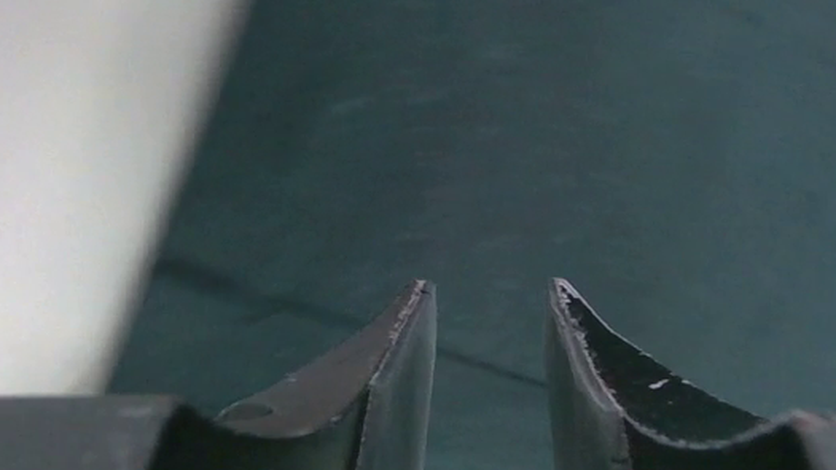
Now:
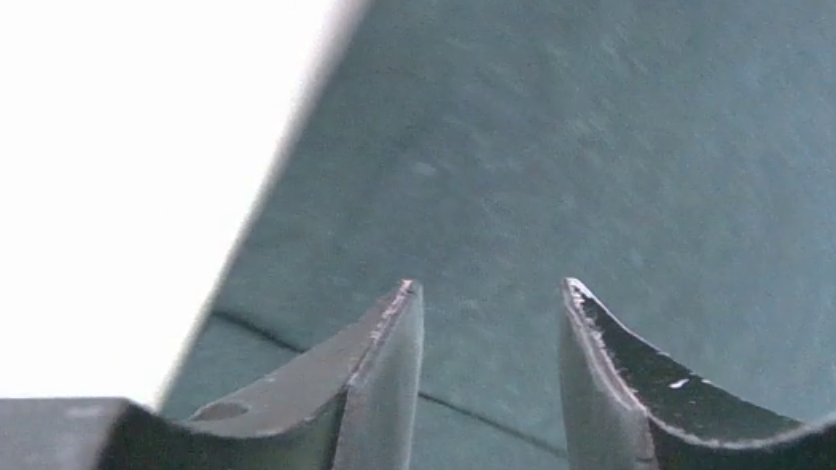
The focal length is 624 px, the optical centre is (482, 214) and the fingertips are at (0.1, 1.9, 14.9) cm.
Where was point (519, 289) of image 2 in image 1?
[453, 217]
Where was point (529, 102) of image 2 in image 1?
[443, 35]
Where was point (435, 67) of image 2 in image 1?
[347, 7]
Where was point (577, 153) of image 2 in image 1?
[493, 81]
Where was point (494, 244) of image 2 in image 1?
[423, 175]
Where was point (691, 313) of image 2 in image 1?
[623, 231]
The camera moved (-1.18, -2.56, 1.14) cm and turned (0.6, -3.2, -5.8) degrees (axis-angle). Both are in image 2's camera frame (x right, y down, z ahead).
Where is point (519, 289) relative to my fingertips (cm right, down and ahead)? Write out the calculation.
Match in image 1: (453, 217)
Lens distortion: small
Without the rotation = (453, 217) rotated by (-0.6, 3.2, 5.8) degrees = (487, 222)
Parallax in y = 222 - 289 = -67 px
Pixels from centre = 222 - 214 = 8 px
Depth = (focal length * move down - pixels from centre * move ahead) / parallax = (624 * (-2.56) - 8 * 1.14) / (-67) = (-1597.44 - 9.12) / (-67) = -1606.56 / (-67) = 24.0 cm
Right of the camera = (x - centre x) * depth / focal length = (519 - 482) * 24.0 / 624 = 1.4 cm
Down from the camera = (y - centre y) * depth / focal length = (289 - 214) * 24.0 / 624 = 2.9 cm
From the fingertips = (right, down, depth) - fingertips = (1.4, 2.9, 24.0) - (0.1, 1.9, 14.9) = (1.3, 1.0, 9.1) cm
Between the fingers? no
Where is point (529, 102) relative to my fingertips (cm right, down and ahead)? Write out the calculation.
Match in image 1: (443, 35)
Lens distortion: small
Without the rotation = (443, 35) rotated by (-0.6, 3.2, 5.8) degrees = (496, 41)
Parallax in y = 41 - 102 = -61 px
Pixels from centre = 41 - 214 = -173 px
Depth = (focal length * move down - pixels from centre * move ahead) / parallax = (624 * (-2.56) - (-173) * 1.14) / (-61) = (-1597.44 - (-197.22)) / (-61) = -1400.22 / (-61) = 23.0 cm
Right of the camera = (x - centre x) * depth / focal length = (529 - 482) * 23.0 / 624 = 1.7 cm
Down from the camera = (y - centre y) * depth / focal length = (102 - 214) * 23.0 / 624 = -4.1 cm
From the fingertips = (right, down, depth) - fingertips = (1.7, -4.1, 23.0) - (0.1, 1.9, 14.9) = (1.6, -6.0, 8.1) cm
Between the fingers? no
